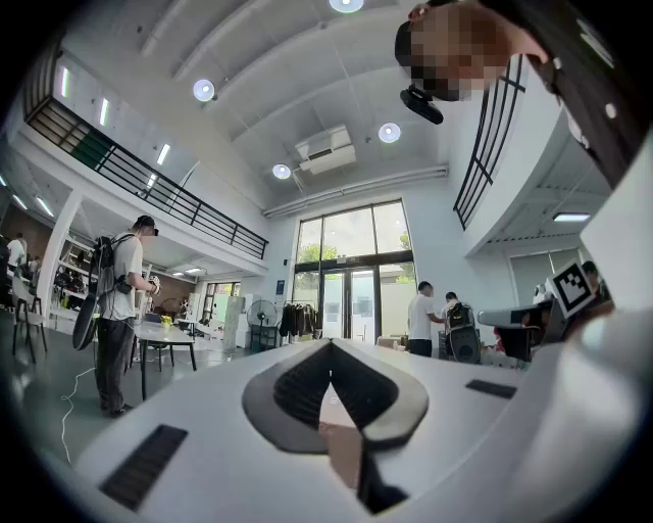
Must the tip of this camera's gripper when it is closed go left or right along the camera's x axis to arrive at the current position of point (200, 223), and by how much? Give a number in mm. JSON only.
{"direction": "left", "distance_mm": 3204}

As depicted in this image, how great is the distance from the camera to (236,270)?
4.954 m

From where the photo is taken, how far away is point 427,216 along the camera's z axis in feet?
11.443

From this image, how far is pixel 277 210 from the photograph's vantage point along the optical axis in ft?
17.353

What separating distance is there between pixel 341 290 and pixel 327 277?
0.590 m

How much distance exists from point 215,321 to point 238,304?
1.862m

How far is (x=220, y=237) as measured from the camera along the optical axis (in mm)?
3875

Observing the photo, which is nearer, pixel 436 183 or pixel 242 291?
pixel 436 183

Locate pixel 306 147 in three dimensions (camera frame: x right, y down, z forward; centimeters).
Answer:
(-52.3, -298.7, 348.6)

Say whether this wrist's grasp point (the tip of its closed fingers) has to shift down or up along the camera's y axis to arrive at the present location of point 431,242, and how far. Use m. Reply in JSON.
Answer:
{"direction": "up", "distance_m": 0.508}

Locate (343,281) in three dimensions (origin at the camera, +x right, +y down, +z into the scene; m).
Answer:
(0.459, 0.545, 4.181)

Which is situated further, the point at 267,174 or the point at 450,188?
the point at 267,174

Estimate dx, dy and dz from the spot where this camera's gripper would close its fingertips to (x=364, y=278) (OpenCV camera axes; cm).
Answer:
(99.2, 38.8, 384.7)

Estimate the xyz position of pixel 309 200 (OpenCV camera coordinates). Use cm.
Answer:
(-54.9, -197.9, 479.7)

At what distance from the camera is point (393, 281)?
142.94 inches

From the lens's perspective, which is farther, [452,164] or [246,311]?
[246,311]

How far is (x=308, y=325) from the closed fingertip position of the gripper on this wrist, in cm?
396.3

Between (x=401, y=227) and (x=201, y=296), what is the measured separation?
8.815 m

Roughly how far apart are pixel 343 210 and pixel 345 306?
3019 mm

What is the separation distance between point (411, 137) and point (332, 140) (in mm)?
2318

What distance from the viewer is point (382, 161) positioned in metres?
4.233

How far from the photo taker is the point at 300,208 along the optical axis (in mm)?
5045

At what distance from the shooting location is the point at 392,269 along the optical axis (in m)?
3.735

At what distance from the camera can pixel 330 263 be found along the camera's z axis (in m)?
4.441

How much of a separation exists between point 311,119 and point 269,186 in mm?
3016
